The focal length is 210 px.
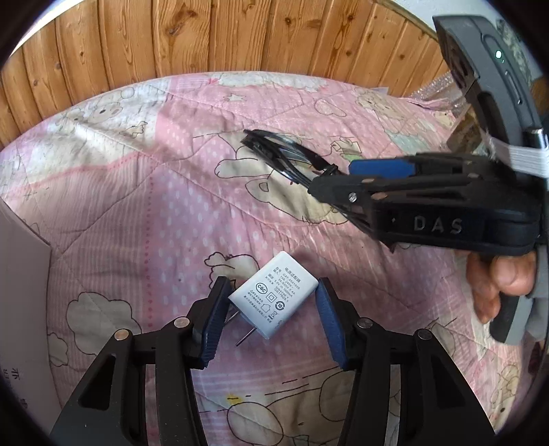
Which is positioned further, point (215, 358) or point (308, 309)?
point (308, 309)

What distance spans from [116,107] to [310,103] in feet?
0.91

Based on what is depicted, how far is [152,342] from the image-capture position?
66 millimetres

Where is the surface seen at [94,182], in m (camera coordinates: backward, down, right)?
(-0.141, -0.041, -0.163)

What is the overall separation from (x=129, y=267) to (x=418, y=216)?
16.0 centimetres

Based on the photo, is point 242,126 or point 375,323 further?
point 242,126

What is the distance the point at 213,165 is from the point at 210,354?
5.55 inches

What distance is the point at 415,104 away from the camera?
38.8 centimetres

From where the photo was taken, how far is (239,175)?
164 millimetres

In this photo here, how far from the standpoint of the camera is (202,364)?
0.06 meters

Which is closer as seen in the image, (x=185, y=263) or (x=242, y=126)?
(x=185, y=263)

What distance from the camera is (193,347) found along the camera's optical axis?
0.219ft

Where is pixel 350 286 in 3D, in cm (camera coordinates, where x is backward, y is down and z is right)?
(-13.3, 4.0, 5.3)

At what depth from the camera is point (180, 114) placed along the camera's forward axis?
20.0cm

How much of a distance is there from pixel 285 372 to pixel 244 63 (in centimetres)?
40.6

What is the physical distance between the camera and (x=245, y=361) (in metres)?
0.10

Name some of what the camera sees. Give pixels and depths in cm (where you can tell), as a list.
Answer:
- glasses (274, 147)
- white plug-in charger (272, 298): 10.4 cm
- pink quilt (144, 191): 14.4 cm

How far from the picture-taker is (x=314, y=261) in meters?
0.14
